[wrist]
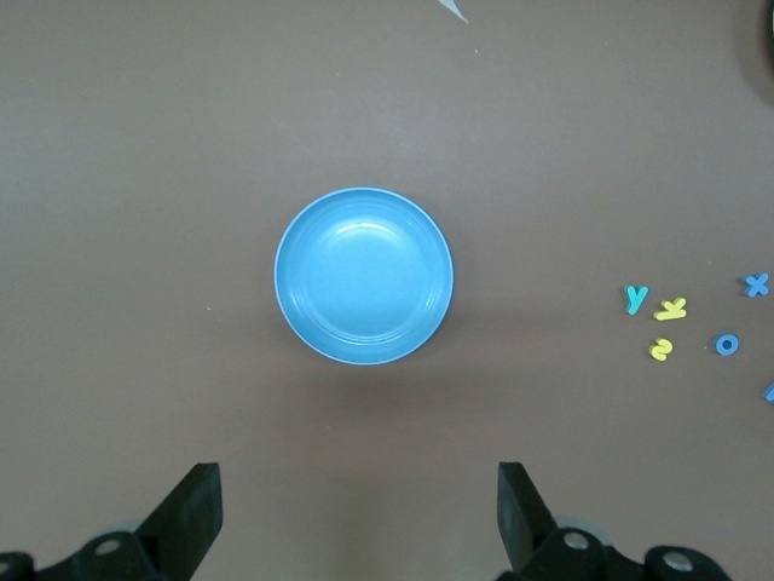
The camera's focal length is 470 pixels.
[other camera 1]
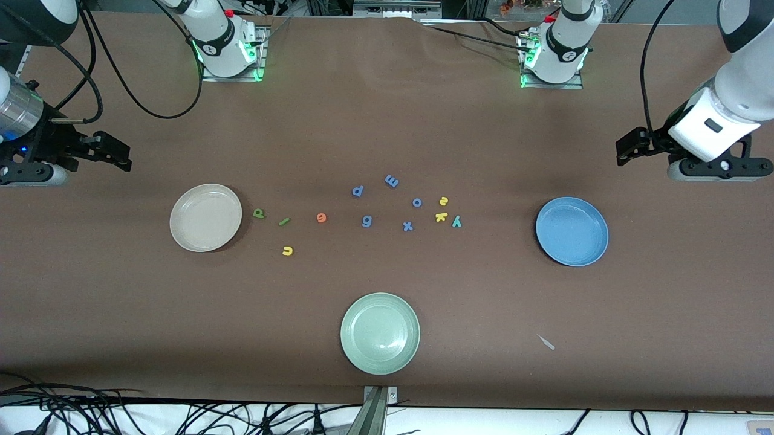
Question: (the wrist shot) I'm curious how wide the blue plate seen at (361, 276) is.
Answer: 19.9 centimetres

